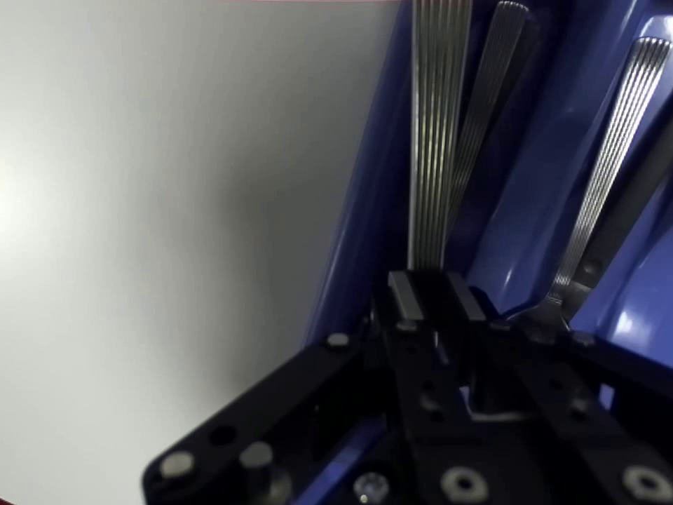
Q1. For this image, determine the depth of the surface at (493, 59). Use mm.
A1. Close to 204 mm.

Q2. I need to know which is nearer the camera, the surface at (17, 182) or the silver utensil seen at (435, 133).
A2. the silver utensil seen at (435, 133)

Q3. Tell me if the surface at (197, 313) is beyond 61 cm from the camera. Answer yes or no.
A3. No.

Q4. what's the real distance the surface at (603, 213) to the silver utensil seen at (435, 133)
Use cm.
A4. About 11.3 cm apart.

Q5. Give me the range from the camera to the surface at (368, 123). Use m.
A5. It's about 0.198 m away.

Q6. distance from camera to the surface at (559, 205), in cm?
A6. I'd say 22.3 cm.

